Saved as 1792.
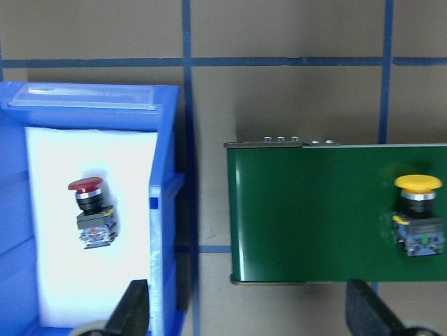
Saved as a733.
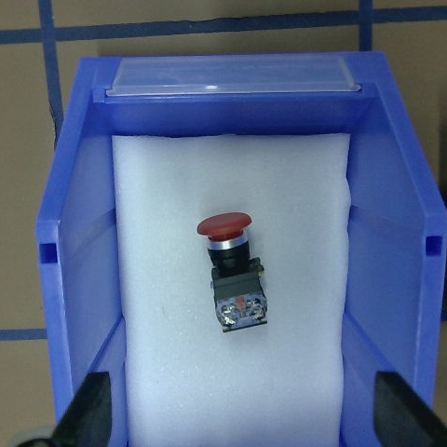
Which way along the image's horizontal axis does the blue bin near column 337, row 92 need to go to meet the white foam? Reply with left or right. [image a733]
left
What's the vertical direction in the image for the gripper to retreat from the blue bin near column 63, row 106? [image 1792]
down
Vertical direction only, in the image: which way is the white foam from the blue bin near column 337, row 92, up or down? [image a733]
down
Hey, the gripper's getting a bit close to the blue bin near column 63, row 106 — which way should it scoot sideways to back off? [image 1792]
right
